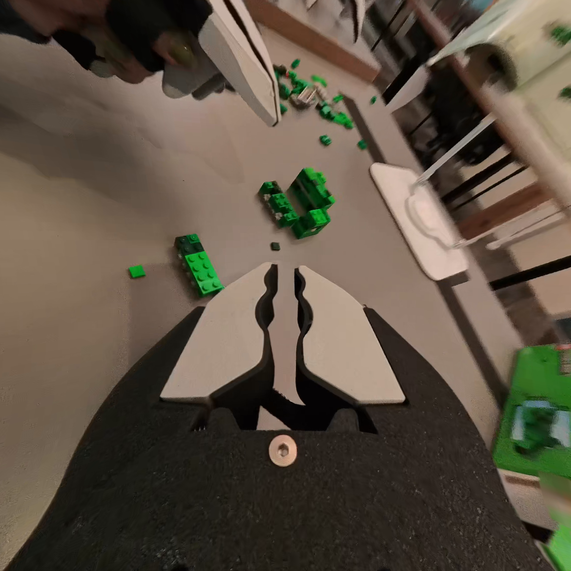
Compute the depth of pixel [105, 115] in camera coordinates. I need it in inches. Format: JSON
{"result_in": 8.0}
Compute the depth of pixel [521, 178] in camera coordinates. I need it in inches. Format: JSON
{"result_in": 106.2}
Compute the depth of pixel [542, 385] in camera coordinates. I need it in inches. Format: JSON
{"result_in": 12.8}
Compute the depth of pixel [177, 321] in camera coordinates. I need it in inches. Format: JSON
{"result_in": 6.7}
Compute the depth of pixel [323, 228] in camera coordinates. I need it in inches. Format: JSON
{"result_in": 11.4}
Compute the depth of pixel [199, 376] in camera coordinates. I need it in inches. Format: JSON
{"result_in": 2.7}
